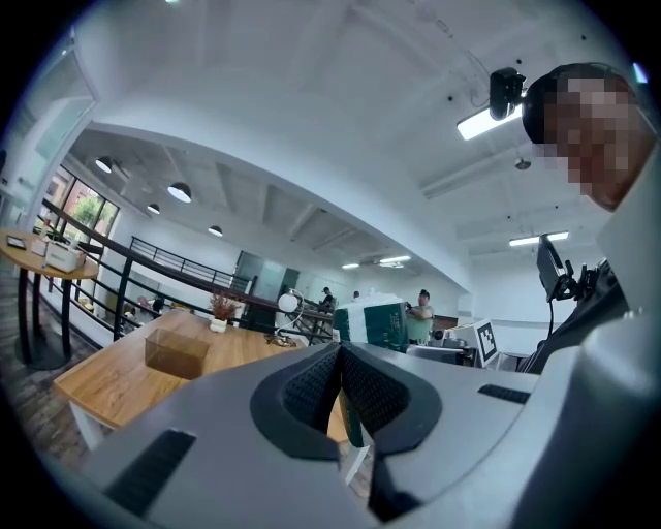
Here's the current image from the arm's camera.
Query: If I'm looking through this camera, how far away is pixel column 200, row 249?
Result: Depth: 5.54 m.
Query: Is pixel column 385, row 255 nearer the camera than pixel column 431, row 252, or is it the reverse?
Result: That's pixel column 431, row 252.
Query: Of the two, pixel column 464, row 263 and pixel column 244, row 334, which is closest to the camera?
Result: Pretty sure it's pixel column 244, row 334.
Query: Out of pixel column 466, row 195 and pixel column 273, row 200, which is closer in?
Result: That's pixel column 466, row 195.
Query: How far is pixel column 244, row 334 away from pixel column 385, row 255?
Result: About 5.72 m.
